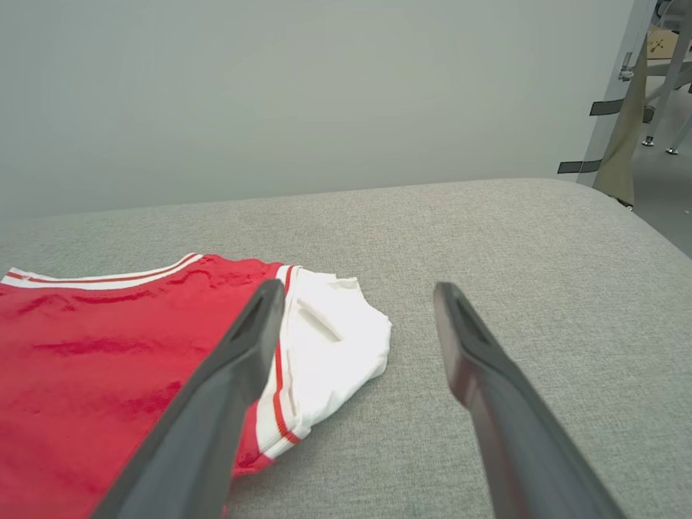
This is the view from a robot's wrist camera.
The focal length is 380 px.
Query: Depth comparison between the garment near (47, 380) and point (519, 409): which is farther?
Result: garment near (47, 380)
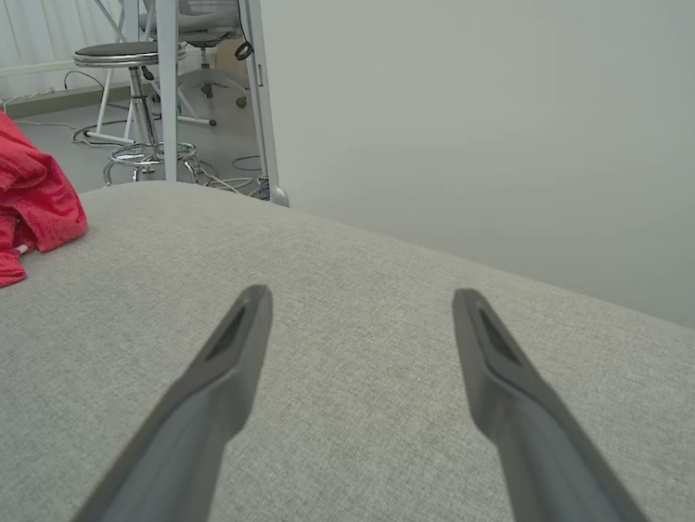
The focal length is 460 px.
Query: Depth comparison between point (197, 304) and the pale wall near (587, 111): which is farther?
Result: pale wall near (587, 111)
